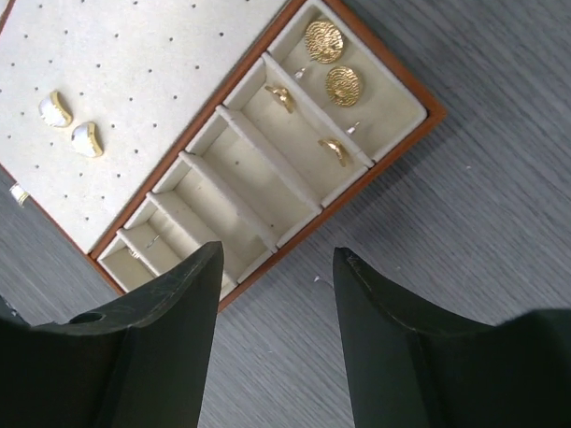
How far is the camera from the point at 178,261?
0.587ft

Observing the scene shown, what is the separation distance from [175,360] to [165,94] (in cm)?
9.7

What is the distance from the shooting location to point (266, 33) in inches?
4.83

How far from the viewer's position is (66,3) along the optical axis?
0.457 ft

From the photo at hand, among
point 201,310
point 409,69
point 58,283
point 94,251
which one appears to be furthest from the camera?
point 58,283

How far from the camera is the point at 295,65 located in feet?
0.449

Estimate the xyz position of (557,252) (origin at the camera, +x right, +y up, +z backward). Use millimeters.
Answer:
(102, -15, -137)

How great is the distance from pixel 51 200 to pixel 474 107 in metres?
0.183

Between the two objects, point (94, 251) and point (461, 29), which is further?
point (94, 251)

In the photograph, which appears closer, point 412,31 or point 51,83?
point 412,31

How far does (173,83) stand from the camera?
0.448ft

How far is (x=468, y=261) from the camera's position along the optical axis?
0.482 feet

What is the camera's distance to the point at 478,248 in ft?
0.474

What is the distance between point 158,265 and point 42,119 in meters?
0.081

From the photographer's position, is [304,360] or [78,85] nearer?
[78,85]

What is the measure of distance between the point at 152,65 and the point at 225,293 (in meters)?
0.095

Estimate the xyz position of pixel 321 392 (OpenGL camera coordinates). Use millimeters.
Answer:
(18, -90, -184)

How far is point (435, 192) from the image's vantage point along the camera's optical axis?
14.3 centimetres

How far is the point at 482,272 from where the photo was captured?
0.147 meters

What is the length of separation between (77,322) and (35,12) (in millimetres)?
139

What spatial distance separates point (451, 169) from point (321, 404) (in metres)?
0.131

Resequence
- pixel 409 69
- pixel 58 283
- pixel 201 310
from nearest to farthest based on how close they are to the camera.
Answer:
pixel 201 310, pixel 409 69, pixel 58 283

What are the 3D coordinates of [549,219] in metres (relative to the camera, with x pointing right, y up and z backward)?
(0.098, -0.002, -0.135)
